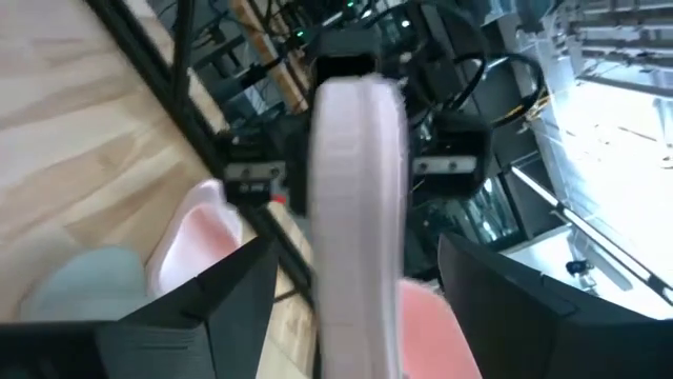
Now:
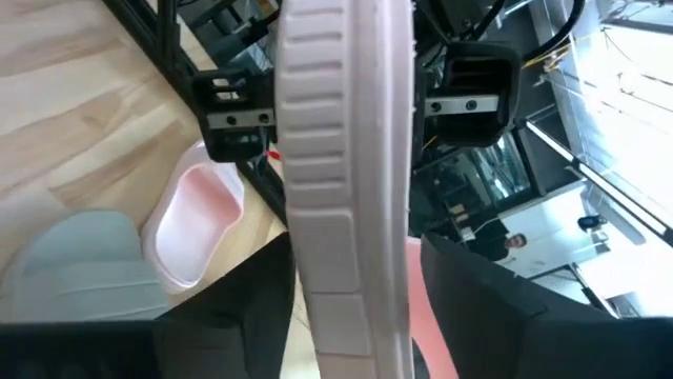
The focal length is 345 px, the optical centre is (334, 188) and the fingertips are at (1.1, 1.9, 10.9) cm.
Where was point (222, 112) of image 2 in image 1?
[238, 164]
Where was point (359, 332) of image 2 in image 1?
[360, 353]
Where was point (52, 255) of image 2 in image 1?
[66, 289]
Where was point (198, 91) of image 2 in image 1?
[218, 145]
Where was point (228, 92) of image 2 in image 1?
[245, 147]
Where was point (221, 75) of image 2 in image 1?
[243, 134]
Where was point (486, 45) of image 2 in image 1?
[465, 116]
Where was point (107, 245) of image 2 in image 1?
[116, 280]
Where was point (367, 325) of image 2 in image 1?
[367, 348]
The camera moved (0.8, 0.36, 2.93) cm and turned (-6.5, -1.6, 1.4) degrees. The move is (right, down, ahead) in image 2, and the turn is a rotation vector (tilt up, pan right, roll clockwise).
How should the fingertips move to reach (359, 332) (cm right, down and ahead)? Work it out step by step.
Match in image 1: (360, 353)
Lens distortion: small
Corrected for the turn = (360, 353) rotated by (6.5, 1.6, -1.4) degrees = (372, 307)
Shift in y = 307 - 332 = -25 px
Pixels from centre = 307 - 188 = 119 px
Depth = (focal length · move down - pixels from centre · move ahead) / shift = (345 · 0.36 - 119 · 2.93) / (-25) = (124.2 - 348.67) / (-25) = -224.47 / (-25) = 9.0 cm
Right of the camera = (x - centre x) · depth / focal length = (359 - 334) · 9.0 / 345 = 0.7 cm
Down from the camera = (y - centre y) · depth / focal length = (332 - 188) · 9.0 / 345 = 3.8 cm
Offset = (right, down, depth) - fingertips = (0.7, 3.8, 9.0) - (1.1, 1.9, 10.9) = (-0.4, 1.9, -1.9) cm
Between the fingers? maybe
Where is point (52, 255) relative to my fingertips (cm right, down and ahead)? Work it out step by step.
Match in image 1: (66, 289)
Lens distortion: small
Corrected for the turn = (66, 289) rotated by (6.5, 1.6, -1.4) degrees = (90, 252)
Shift in x = 90 - 52 = 38 px
Pixels from centre = 90 - 334 = -244 px
Depth = (focal length · move right - pixels from centre · move ahead) / shift = (345 · 0.8 - (-244) · 2.93) / 38 = (276 - (-714.92)) / 38 = 990.92 / 38 = 26.1 cm
Right of the camera ≈ -21.7 cm
Down from the camera ≈ 5.1 cm
Offset = (right, down, depth) - fingertips = (-21.7, 5.1, 26.1) - (1.1, 1.9, 10.9) = (-22.8, 3.2, 15.2) cm
Between the fingers? no
